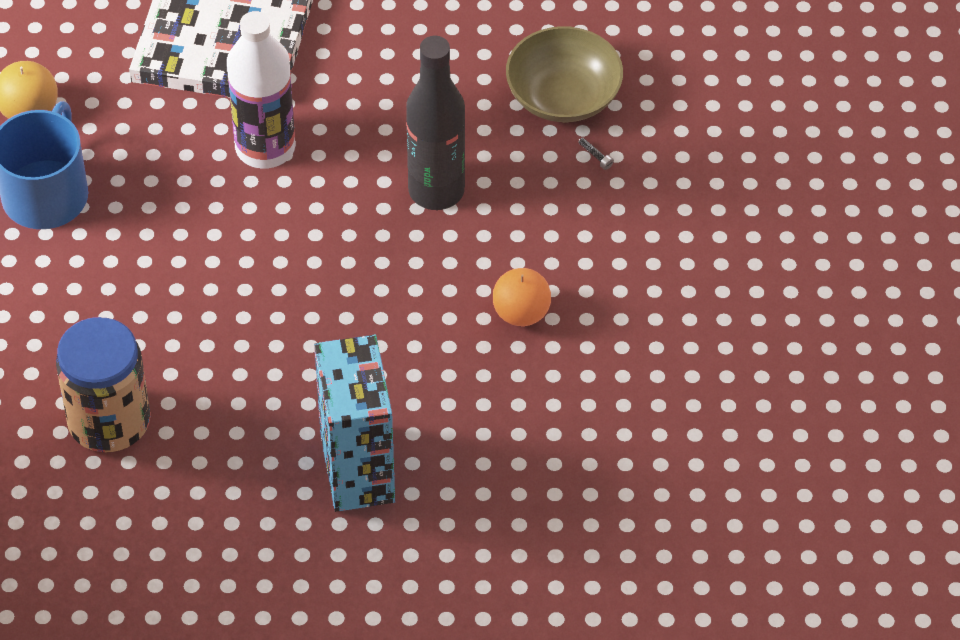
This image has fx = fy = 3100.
[request] Compute the depth of the bowl @ [564, 73] in camera coordinates.
[reply] Maybe 11.1 feet.
[request] Compute the depth of the jar @ [103, 384] in camera coordinates.
[reply] Maybe 9.8 feet.
[request] Compute the depth of the mug @ [42, 168] in camera coordinates.
[reply] Maybe 10.8 feet.
[request] Compute the depth of the point at [544, 62] in camera coordinates.
[reply] Maybe 11.1 feet.
[request] Compute the depth of the bottle @ [261, 95] in camera coordinates.
[reply] Maybe 10.5 feet.
[request] Compute the depth of the point at [465, 124] in camera coordinates.
[reply] Maybe 11.0 feet.
